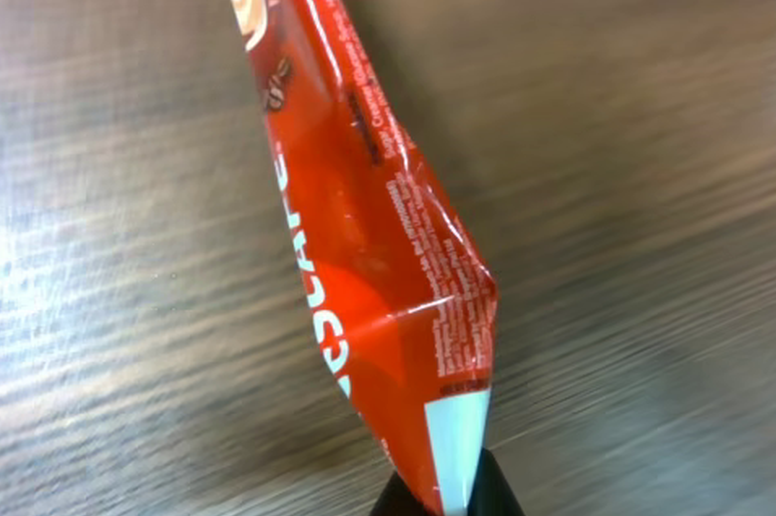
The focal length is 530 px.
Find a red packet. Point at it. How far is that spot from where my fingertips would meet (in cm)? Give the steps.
Where the fingertips would meet: at (445, 477), depth: about 9.5 cm
Red packet: at (401, 289), depth: about 7.8 cm
Forward = object depth - fingertip depth = 7.8 - 9.5 = -1.7 cm
Right of the fingertips: about -0.6 cm
Down from the fingertips: about -3.4 cm
Straight-line distance = sqrt(forward^2 + right^2 + down^2) = sqrt((-1.7)^2 + (-0.6)^2 + (-3.4)^2) = 3.8 cm
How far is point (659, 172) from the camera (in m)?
0.125
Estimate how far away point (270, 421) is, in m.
0.104
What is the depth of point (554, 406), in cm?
12.4
